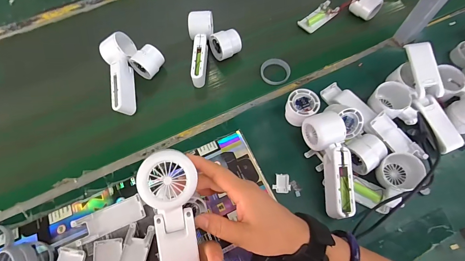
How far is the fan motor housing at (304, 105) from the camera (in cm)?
47.8
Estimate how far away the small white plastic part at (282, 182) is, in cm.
44.5
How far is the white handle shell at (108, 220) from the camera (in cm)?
41.5
